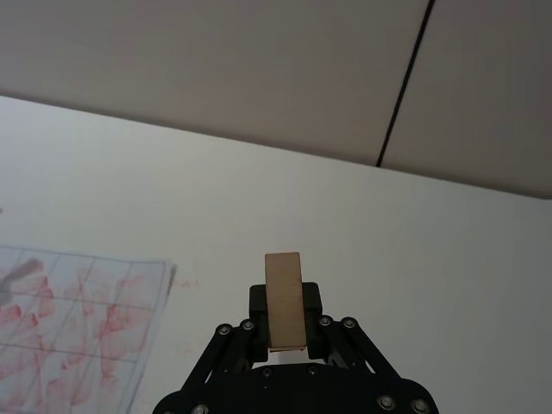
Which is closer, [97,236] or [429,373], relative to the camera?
[429,373]

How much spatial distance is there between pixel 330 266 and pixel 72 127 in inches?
13.26

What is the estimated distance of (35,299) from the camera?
26.9cm

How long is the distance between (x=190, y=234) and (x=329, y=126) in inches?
7.03

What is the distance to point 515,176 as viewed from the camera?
1.104 feet

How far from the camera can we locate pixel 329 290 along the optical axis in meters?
0.285

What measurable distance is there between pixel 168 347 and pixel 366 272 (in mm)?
171

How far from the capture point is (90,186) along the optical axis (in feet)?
1.132

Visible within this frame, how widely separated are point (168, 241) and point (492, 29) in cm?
30.9

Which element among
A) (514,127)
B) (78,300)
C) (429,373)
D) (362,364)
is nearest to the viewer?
(362,364)

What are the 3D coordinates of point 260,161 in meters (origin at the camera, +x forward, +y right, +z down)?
(0.371, -0.015, -0.050)

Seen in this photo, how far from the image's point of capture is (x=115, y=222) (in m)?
0.320

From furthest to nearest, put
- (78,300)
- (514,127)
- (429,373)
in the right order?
(514,127), (78,300), (429,373)

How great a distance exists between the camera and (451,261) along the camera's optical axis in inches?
11.91

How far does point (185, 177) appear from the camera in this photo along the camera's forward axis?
1.173ft

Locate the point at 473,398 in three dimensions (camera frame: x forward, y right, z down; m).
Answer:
(0.235, 0.139, 0.133)

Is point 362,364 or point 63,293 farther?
point 63,293

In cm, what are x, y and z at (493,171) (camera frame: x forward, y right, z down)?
(33.9, 22.1, -3.6)

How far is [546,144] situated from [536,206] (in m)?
0.066

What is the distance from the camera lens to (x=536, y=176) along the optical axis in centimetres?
33.0

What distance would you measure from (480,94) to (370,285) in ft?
0.614

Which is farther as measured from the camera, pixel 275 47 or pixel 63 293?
pixel 275 47

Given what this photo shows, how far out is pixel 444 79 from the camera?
0.283 metres
